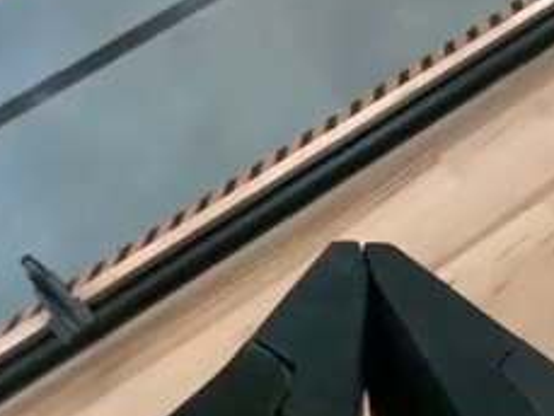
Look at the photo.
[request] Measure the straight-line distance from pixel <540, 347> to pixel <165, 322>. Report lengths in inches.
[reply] Approx. 9.2 in.
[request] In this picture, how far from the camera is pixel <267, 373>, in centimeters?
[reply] Approx. 6.9 cm.
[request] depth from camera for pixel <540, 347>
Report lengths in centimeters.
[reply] Approx. 45.3 cm.
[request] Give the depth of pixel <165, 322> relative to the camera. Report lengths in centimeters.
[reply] Approx. 52.3 cm.
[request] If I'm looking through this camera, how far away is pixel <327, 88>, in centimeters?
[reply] Approx. 178.1 cm.
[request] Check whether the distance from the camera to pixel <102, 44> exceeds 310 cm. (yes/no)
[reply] No.
